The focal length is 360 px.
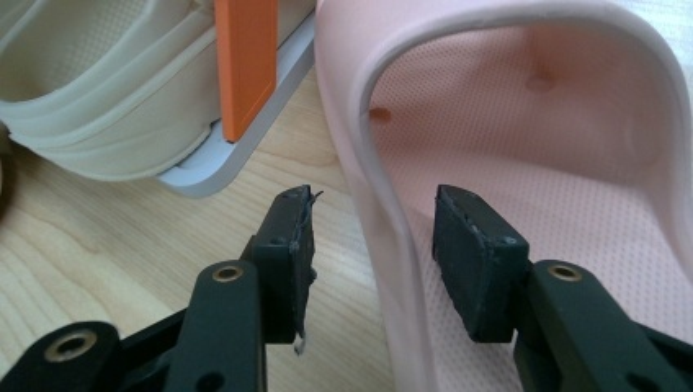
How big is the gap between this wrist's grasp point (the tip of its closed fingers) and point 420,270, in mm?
25

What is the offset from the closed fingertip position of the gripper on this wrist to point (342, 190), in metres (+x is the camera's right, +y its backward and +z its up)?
(-0.010, -0.051, 0.009)

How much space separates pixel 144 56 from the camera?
140 mm

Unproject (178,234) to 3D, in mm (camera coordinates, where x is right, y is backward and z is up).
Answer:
(-81, -171, -19)

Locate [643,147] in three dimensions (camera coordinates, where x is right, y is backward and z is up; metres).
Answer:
(0.109, -0.129, 0.017)

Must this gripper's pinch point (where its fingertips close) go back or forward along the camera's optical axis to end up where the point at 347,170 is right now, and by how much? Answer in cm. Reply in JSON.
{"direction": "forward", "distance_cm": 4.2}

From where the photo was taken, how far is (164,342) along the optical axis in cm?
6.5

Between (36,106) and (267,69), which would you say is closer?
(36,106)

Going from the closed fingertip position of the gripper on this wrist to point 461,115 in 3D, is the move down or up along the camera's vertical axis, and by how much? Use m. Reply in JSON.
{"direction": "up", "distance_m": 0.044}

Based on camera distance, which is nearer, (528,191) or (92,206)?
(528,191)

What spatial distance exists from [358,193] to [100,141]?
108 millimetres

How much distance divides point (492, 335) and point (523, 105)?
0.382 feet

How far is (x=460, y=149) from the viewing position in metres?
0.158

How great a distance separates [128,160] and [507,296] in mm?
158

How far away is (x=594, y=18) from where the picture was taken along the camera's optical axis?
0.096 meters

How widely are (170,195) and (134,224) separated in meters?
0.023

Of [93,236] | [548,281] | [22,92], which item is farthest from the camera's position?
[93,236]

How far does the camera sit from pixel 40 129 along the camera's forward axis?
138 millimetres

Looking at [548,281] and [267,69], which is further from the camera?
[267,69]

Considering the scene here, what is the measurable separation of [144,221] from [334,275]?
105mm

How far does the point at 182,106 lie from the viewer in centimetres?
15.8

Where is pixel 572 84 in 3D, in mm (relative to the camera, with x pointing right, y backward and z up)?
(94, -146, 46)

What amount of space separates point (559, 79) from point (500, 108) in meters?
0.025

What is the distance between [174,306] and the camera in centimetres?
15.6

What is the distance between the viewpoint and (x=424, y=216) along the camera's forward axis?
137mm

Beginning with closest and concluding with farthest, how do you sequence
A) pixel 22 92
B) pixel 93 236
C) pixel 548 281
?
pixel 548 281, pixel 22 92, pixel 93 236

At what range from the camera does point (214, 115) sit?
0.577ft
